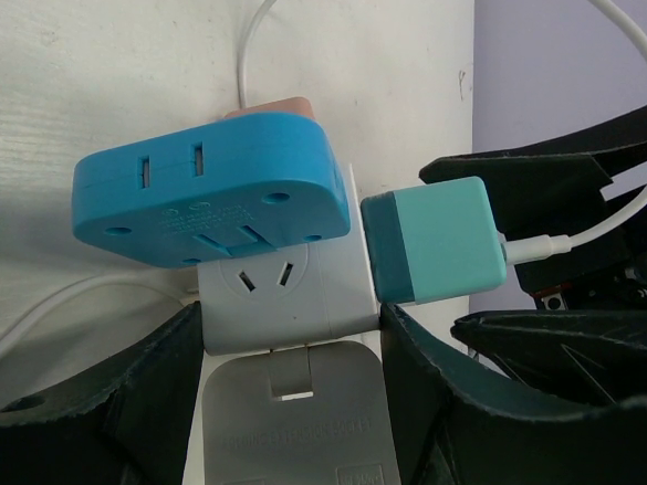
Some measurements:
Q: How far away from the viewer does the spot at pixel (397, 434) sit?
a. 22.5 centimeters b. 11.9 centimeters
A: b.
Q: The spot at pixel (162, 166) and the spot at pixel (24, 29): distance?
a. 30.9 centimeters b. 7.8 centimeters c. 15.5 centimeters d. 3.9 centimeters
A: b.
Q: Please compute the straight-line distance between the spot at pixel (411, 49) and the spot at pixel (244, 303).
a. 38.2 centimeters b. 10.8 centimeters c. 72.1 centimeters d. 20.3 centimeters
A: a.
